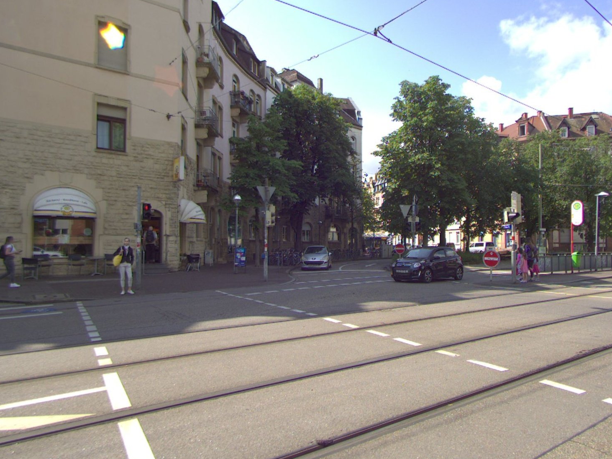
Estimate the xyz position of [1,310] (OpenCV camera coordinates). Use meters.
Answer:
(-7.19, 1.84, 9.81)

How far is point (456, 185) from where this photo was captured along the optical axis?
27871 millimetres

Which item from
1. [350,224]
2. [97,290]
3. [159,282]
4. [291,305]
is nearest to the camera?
[291,305]

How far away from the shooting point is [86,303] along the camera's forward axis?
1045cm

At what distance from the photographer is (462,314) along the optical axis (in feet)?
27.4

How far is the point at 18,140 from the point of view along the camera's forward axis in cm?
1611

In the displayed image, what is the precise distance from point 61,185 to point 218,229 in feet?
44.6

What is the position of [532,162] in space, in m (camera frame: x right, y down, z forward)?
(21.90, -6.23, 39.56)

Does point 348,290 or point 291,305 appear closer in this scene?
point 291,305

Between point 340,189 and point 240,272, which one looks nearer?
point 240,272

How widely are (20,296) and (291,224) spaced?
25.7 meters

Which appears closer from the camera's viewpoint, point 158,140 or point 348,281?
point 348,281

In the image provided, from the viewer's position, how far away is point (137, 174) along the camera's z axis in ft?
60.9

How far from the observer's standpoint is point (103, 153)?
58.5ft

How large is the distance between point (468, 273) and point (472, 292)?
8879 millimetres

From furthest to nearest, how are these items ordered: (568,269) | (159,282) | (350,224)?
(350,224) → (568,269) → (159,282)

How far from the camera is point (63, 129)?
17.0 m

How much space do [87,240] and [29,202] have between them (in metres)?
2.56

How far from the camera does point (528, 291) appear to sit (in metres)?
12.3

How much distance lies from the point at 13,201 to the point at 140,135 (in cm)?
558

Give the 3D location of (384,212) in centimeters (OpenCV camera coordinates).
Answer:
(981, -206, 5154)

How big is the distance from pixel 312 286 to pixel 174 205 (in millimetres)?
9026

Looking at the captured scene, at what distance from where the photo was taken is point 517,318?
7.84m
